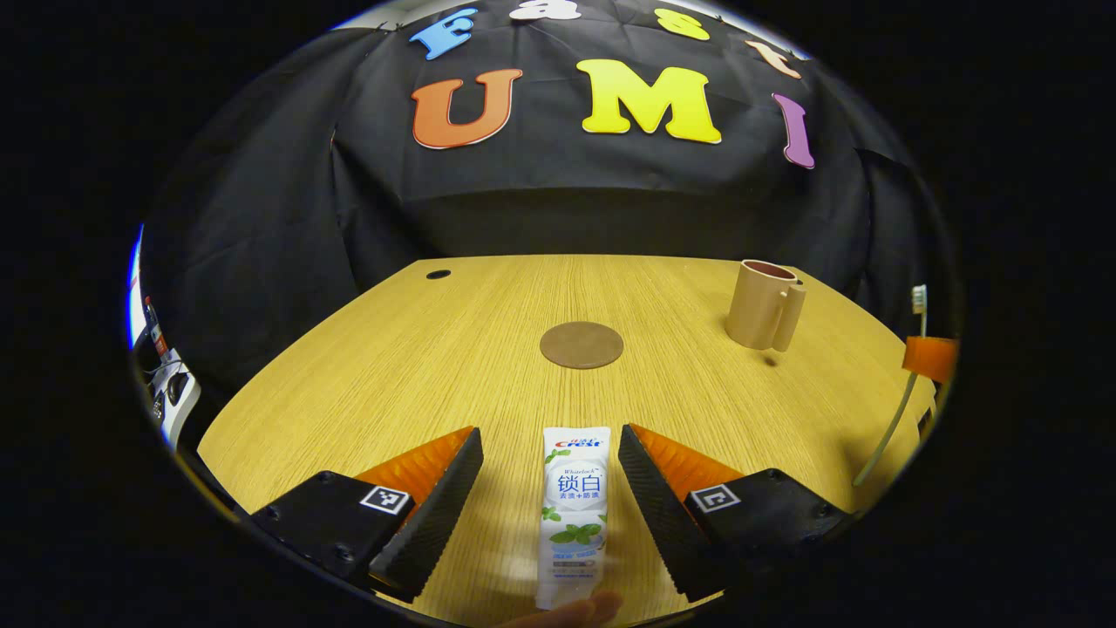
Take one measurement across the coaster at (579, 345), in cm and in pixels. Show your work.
Physical span ≈ 8.8 cm
Opposite edges: (540, 345), (622, 345)
Span in the image = 622 − 540 = 82 px
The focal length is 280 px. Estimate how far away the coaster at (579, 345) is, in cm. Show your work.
Distance = focal length × physical span / span in the image = 280 × 8.8 / 82 = 30.0 cm
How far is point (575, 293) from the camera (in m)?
0.430
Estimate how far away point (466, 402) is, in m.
0.213
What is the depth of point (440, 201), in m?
0.572
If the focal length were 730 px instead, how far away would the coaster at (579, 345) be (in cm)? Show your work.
Distance = focal length × physical span / span in the image = 730 × 8.8 / 82 = 78.3 cm
